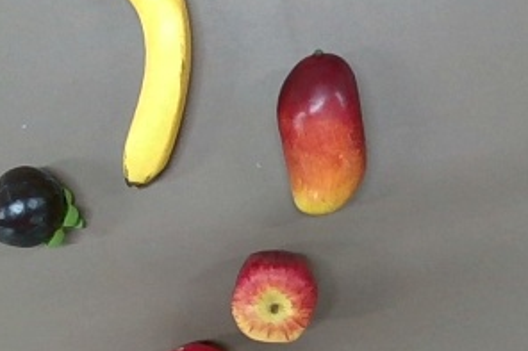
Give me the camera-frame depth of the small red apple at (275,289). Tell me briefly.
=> Estimated at 51.1 cm.
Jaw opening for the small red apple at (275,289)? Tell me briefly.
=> About 6.3 cm, judging by the image.
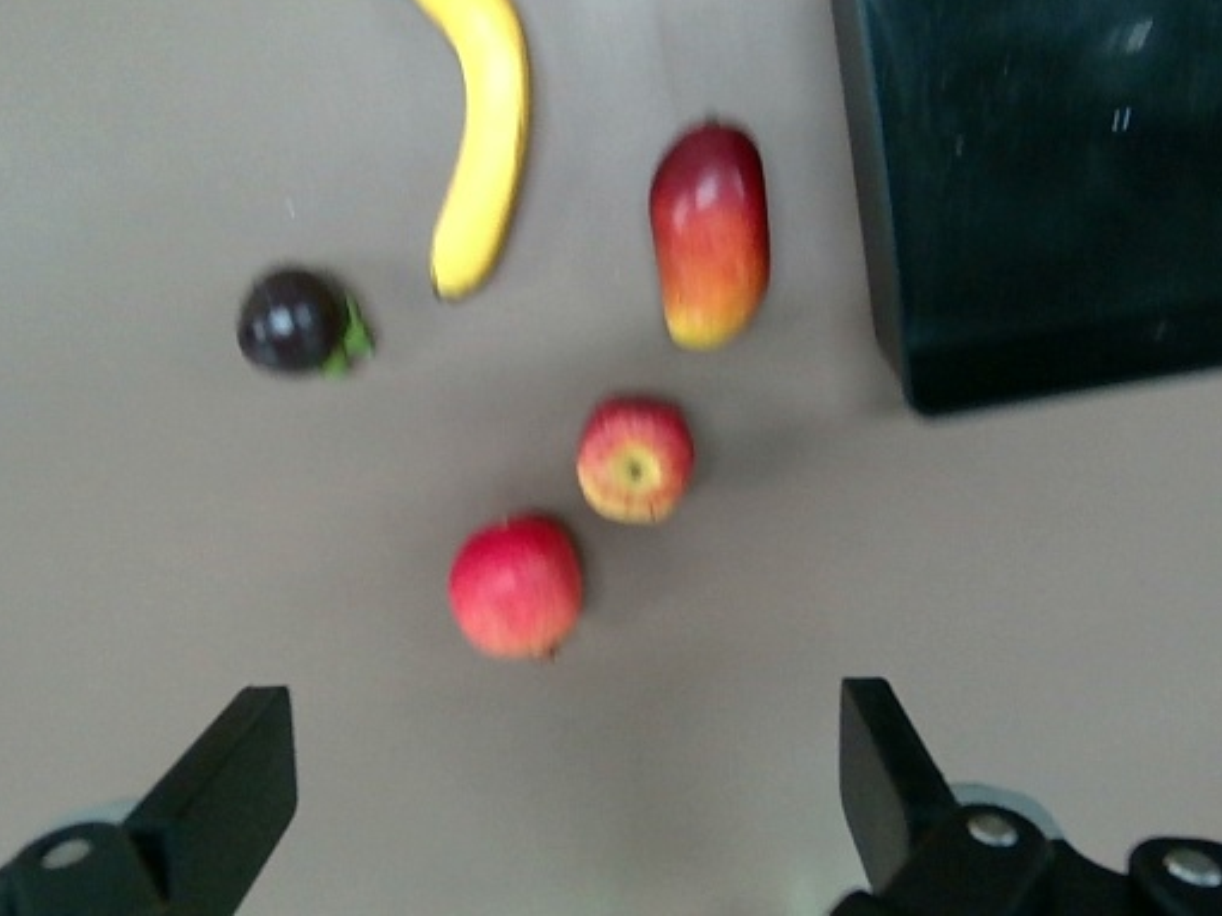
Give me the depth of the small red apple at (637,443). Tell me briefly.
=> Estimated at 49.8 cm.
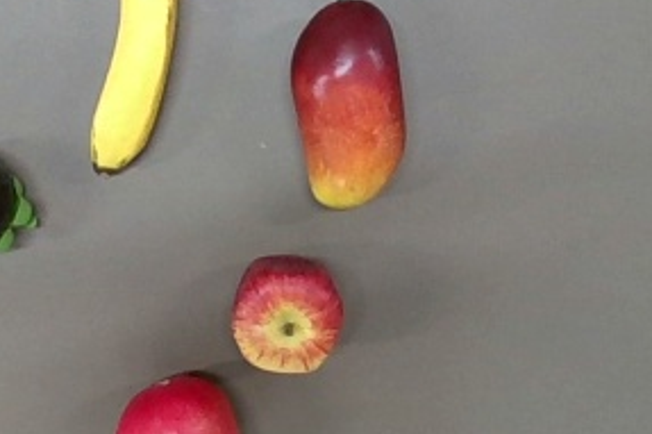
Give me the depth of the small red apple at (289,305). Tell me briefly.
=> Estimated at 50.5 cm.
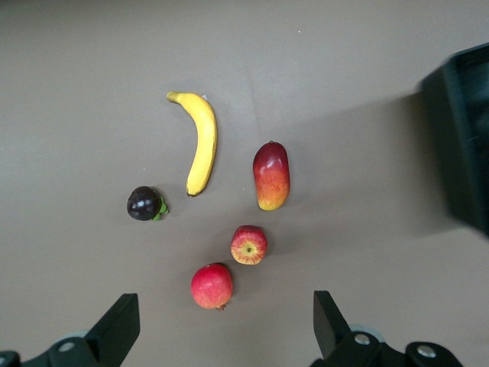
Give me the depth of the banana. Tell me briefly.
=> Estimated at 51.8 cm.
